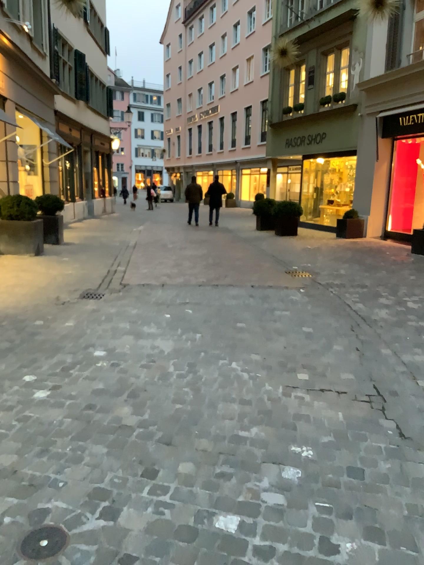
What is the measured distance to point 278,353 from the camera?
3756 mm

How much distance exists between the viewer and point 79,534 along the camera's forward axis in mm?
1756

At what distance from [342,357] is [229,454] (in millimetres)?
1716

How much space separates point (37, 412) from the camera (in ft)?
8.85

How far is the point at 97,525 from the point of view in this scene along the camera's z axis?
5.91ft

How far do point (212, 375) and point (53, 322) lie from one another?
190cm

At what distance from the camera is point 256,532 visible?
1.80 meters

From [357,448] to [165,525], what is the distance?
43.7 inches

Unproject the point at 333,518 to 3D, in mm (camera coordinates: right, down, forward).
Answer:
(493, 977, 1901)

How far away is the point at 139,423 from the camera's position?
8.44ft

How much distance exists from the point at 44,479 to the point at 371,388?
83.5 inches

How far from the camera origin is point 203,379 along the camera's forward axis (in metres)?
3.19

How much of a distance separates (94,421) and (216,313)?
233 centimetres

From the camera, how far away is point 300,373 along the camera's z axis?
3.38 m

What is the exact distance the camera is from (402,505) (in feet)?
6.58

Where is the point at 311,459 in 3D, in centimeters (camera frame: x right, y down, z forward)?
(49, 89, 230)

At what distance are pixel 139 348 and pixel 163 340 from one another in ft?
0.91

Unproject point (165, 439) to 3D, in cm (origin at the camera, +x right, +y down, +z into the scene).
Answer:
(-23, 84, 243)
